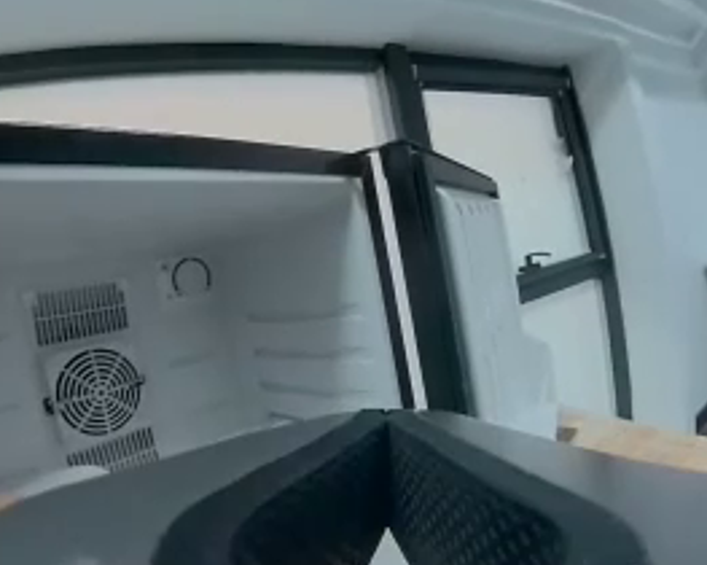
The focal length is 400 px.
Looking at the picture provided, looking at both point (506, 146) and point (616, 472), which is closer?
point (616, 472)

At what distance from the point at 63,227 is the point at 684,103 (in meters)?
2.367

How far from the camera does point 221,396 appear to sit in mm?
453

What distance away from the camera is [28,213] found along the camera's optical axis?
19.3 centimetres

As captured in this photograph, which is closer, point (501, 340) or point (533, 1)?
point (501, 340)

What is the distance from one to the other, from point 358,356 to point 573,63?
177.9 cm

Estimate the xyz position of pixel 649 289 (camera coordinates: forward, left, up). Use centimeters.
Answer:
(144.1, -120.1, -6.3)

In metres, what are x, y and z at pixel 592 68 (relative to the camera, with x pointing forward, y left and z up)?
(1.397, -1.015, 0.878)

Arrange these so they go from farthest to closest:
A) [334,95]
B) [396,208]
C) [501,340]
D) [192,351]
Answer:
[334,95], [501,340], [192,351], [396,208]

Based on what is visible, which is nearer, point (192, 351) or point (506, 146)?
point (192, 351)

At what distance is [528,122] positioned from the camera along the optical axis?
4.803ft

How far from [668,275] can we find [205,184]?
1725mm

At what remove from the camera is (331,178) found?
31.9 centimetres

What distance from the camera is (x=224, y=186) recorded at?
25.2 centimetres

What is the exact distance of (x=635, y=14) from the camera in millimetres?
1356

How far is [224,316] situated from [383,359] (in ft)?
0.668

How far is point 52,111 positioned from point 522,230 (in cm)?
155.6

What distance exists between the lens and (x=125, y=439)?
0.367 metres

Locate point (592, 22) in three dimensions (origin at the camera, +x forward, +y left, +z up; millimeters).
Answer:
(1226, -937, 986)

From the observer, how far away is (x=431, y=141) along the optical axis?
4.124 feet

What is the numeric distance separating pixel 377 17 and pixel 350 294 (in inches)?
39.09

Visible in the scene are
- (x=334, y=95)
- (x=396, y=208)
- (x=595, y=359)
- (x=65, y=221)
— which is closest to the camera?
(x=65, y=221)

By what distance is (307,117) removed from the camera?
3.766 ft
